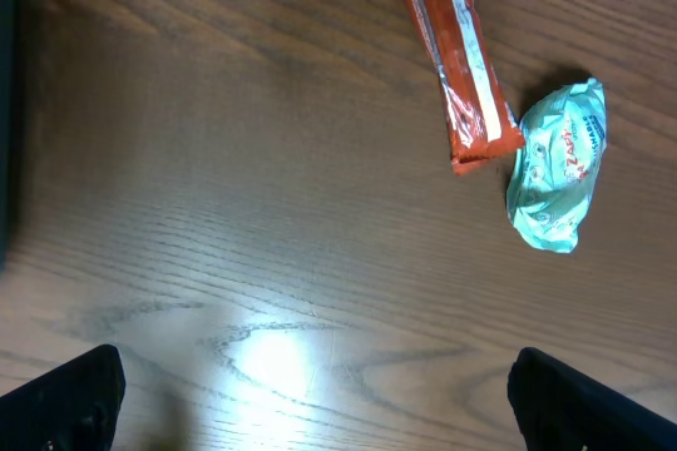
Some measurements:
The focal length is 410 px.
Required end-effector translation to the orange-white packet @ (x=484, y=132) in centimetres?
11.5 to the right, 0.9 up, 20.3 forward
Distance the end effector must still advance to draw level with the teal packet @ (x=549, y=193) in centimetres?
19.5
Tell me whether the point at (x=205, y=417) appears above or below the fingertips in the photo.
below
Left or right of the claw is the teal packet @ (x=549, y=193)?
right
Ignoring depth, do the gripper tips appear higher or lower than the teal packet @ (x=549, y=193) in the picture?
lower
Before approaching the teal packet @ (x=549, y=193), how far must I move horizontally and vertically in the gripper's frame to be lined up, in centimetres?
16.6 to the right, 3.2 down
